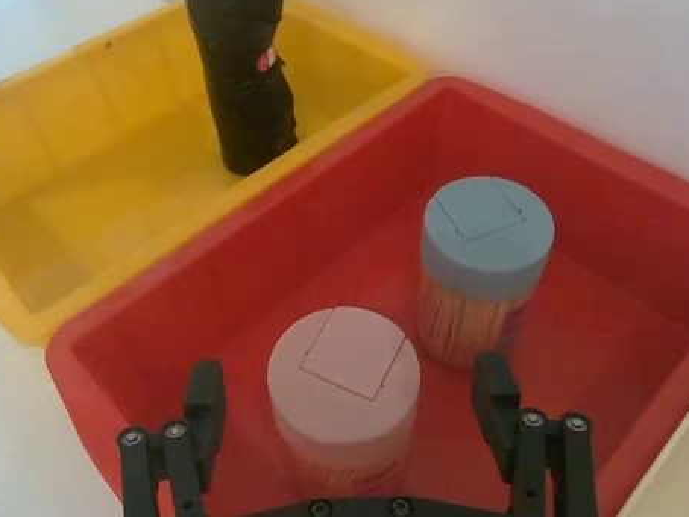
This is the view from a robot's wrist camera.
Query: Estimate the camera's range to point column 586, row 319. Answer in centimeters. Don't use digits.
Result: Thirty centimetres.
Query: Estimate the camera's range to point column 113, row 444. Answer in centimeters. Don't use digits.
Result: Twenty centimetres.
Query: Estimate the camera's range to the pink-lidded jar at column 342, row 364. Answer in centimeters. Don't use digits.
Result: Nineteen centimetres.
Query: Estimate the camera's range to point column 129, row 34. Answer in centimeters. Don't use digits.
Result: Thirty-five centimetres.
